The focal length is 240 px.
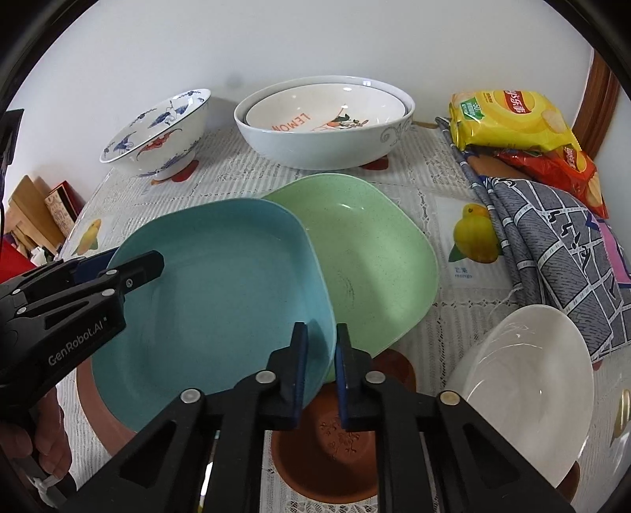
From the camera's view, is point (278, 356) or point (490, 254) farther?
point (490, 254)

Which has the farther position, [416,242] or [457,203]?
[457,203]

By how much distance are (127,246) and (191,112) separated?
0.573 ft

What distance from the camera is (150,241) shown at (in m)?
0.14

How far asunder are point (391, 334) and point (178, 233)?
15.8 cm

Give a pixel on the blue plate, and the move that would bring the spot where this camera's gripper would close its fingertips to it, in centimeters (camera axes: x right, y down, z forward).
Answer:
[221,292], offset (-6.5, -2.2, 1.8)

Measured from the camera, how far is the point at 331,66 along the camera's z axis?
258 millimetres

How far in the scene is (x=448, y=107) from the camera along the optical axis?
260 mm

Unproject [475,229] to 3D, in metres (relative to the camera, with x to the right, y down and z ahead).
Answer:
(0.141, -0.036, 0.187)

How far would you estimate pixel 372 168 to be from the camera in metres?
0.24

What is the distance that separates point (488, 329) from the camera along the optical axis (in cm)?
14.7

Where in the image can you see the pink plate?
[90, 394]

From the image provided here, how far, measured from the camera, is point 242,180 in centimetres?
24.4

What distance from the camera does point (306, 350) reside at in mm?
95

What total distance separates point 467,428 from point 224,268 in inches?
6.14

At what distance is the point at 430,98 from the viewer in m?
0.28

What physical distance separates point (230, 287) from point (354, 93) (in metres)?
0.29

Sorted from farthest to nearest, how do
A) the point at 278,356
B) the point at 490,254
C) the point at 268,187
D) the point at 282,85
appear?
the point at 282,85 → the point at 268,187 → the point at 490,254 → the point at 278,356

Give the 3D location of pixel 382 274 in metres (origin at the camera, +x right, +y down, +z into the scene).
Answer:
(0.046, 0.004, 0.176)
